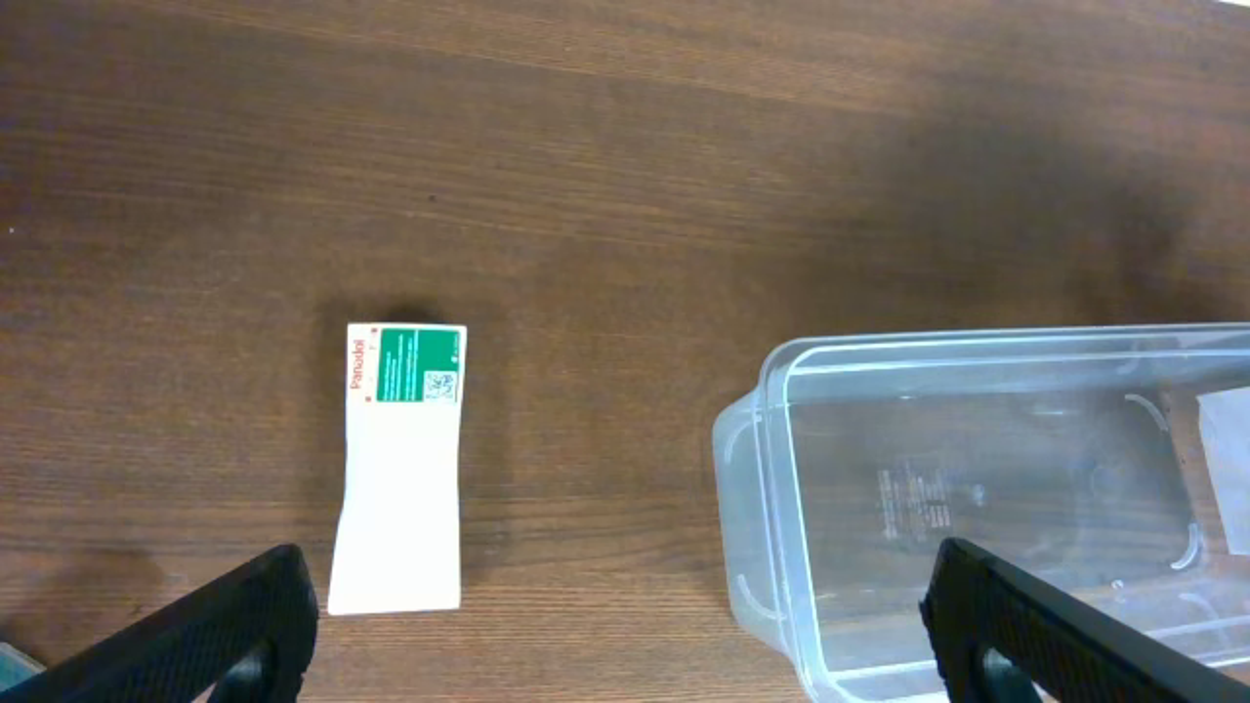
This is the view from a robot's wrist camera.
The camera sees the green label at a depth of 27.8 centimeters.
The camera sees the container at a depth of 35.9 centimeters.
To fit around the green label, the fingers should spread 3.3 centimeters.
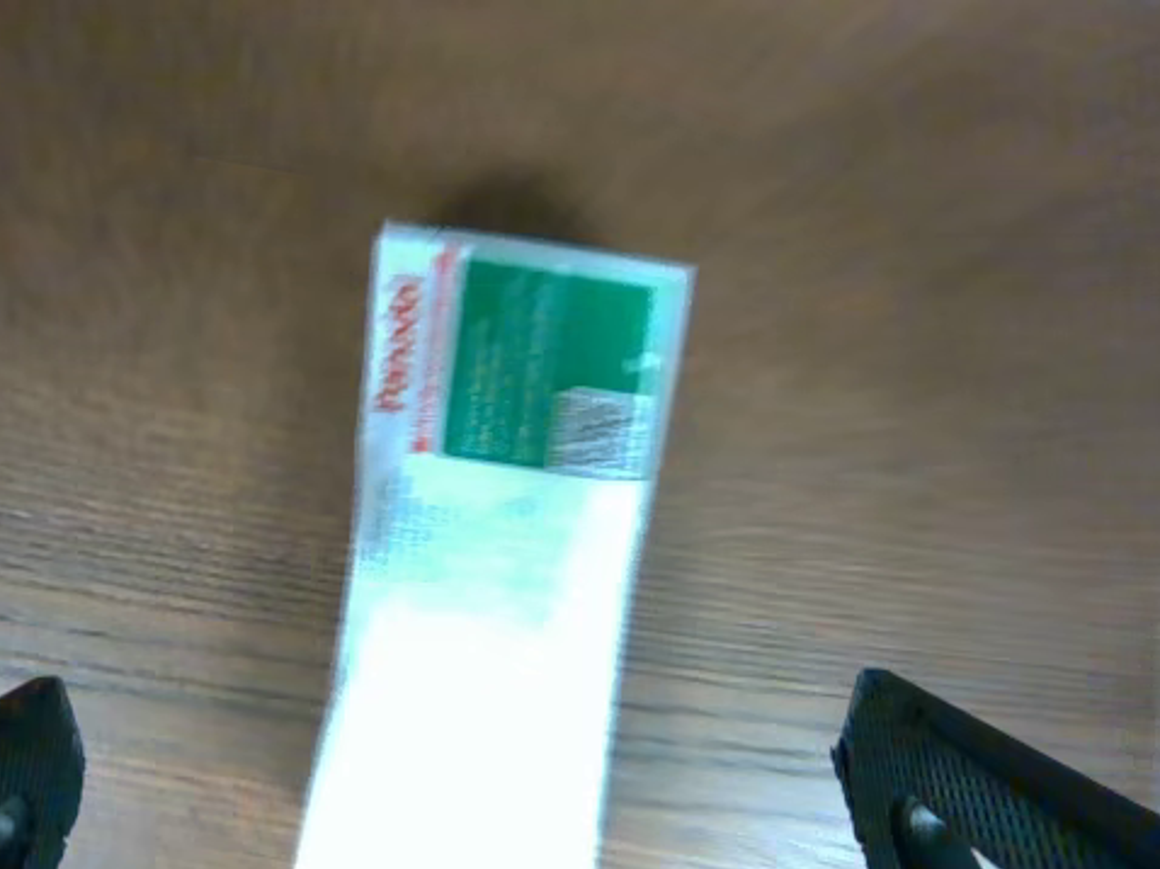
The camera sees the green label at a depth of 13.0 centimeters.
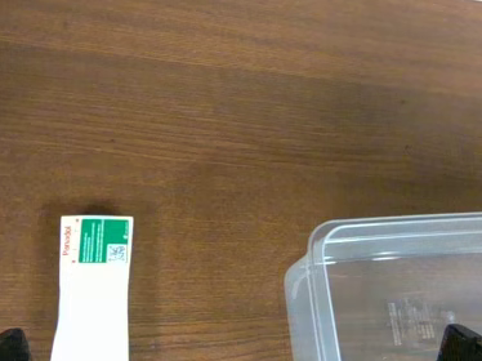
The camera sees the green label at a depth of 30.3 centimeters.
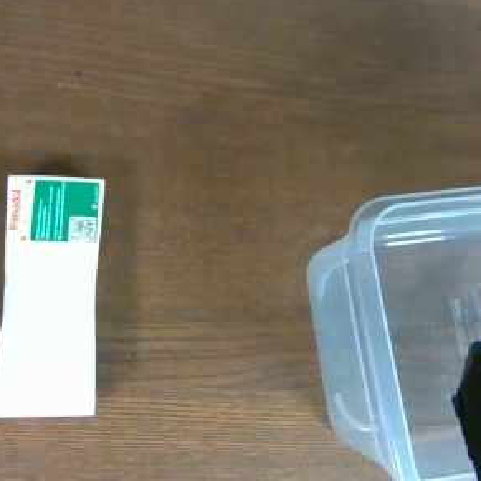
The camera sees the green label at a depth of 28.4 centimeters.
